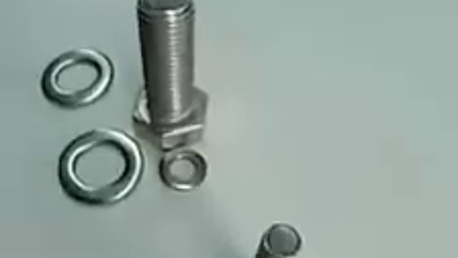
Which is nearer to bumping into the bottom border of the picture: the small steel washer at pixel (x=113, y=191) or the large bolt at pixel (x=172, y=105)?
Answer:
The small steel washer.
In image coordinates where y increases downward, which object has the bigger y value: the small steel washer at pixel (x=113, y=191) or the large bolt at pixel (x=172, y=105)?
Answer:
The small steel washer.
